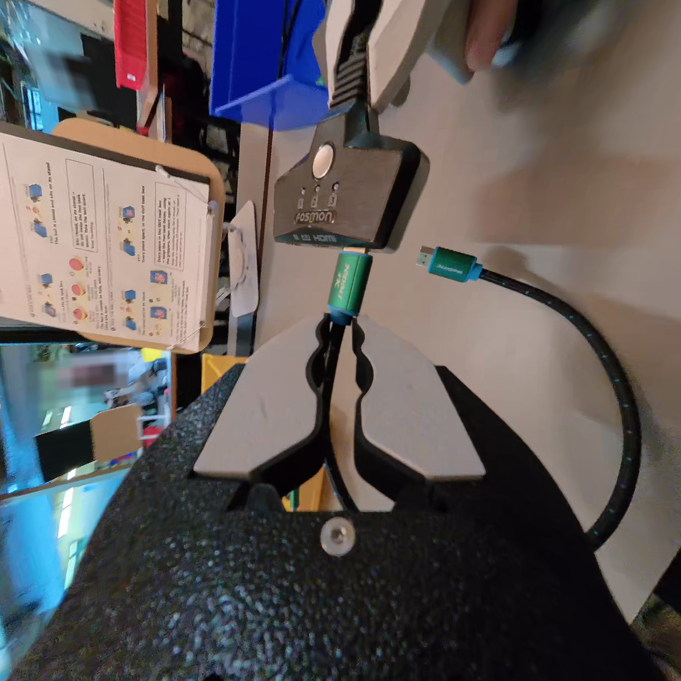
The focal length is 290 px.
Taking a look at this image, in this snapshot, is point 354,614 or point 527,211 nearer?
point 354,614

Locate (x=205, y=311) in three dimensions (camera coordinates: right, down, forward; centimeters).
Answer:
(-23.8, -5.2, 50.5)

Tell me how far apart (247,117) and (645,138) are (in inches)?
17.54

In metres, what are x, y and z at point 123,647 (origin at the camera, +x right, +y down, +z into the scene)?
(-0.029, 0.041, 0.038)

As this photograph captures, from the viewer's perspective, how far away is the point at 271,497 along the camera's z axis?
58 millimetres

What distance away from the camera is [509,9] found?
0.132 meters

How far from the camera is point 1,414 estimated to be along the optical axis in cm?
471.2

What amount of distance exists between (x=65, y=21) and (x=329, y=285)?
702.9cm

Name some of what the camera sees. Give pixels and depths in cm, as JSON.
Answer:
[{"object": "blue bin", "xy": [258, 73], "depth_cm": 43.7}, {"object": "green HDMI plug", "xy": [348, 285], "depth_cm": 13.0}, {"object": "grey table", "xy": [516, 184], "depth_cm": 19.9}, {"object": "black HDMI switch", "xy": [346, 195], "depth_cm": 12.5}, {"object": "instruction sheet", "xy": [103, 239], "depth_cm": 45.6}]

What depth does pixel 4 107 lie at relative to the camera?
4.296 metres

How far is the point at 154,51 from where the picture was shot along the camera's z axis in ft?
4.036

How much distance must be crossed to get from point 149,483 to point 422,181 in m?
0.130

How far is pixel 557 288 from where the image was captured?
18.3cm

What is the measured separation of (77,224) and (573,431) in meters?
0.661

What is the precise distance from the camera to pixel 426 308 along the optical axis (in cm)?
26.2

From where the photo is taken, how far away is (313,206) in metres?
0.140

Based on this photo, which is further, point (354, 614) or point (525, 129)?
point (525, 129)

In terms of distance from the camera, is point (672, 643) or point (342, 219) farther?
point (672, 643)
